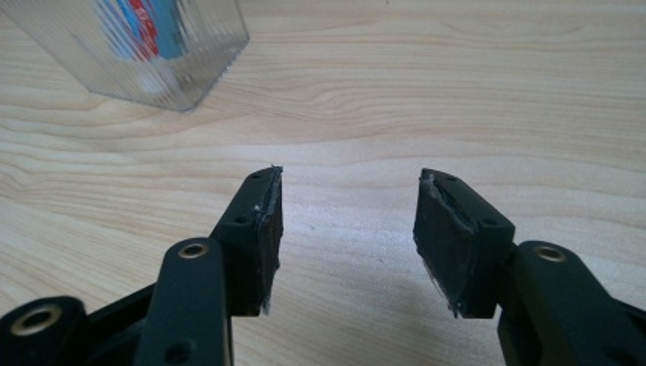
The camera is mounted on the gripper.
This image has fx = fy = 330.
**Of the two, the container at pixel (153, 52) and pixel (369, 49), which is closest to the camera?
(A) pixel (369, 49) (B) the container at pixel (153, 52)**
(B) the container at pixel (153, 52)

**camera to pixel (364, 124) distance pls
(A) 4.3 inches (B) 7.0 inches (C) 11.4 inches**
(B) 7.0 inches

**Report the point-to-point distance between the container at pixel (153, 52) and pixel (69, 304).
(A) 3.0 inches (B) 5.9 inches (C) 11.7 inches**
(B) 5.9 inches

